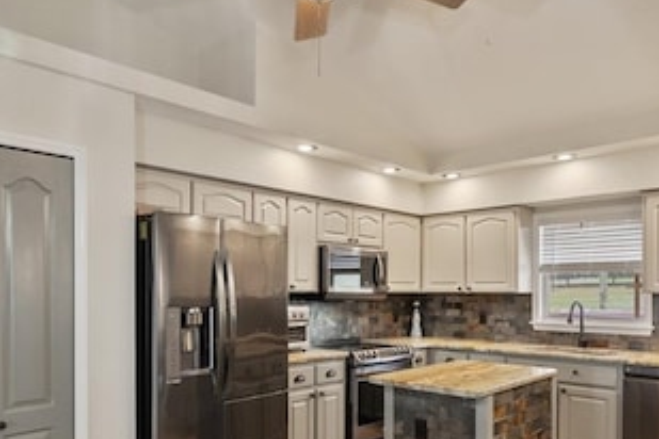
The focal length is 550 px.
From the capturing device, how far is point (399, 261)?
16.3 feet

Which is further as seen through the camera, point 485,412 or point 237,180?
point 237,180

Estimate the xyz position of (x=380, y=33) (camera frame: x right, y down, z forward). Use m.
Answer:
(0.36, -1.21, 3.85)

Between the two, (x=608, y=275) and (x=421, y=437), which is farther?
(x=608, y=275)

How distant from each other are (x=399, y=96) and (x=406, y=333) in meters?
2.27

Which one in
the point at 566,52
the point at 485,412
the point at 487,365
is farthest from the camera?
the point at 566,52

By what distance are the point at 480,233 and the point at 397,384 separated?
8.27ft

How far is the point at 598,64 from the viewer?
3607mm

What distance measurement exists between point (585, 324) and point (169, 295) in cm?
329

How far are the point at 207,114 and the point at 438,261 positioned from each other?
2.60 metres

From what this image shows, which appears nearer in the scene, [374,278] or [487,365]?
[487,365]

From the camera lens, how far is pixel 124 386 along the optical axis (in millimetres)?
2864

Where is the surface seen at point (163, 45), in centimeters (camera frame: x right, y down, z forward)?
(-98, -100, 352)

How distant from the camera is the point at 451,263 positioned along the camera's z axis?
16.3ft

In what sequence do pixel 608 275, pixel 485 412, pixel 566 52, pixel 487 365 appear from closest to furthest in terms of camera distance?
pixel 485 412
pixel 487 365
pixel 566 52
pixel 608 275

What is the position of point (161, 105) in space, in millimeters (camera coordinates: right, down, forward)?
(-945, -620, 3308)

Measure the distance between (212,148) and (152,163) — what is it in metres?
0.44

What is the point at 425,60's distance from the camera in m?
4.02

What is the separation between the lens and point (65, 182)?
2.78 m

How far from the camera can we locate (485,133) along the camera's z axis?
14.8 ft

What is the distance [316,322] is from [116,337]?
200cm

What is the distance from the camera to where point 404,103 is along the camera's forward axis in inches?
176

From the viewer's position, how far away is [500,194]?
185 inches
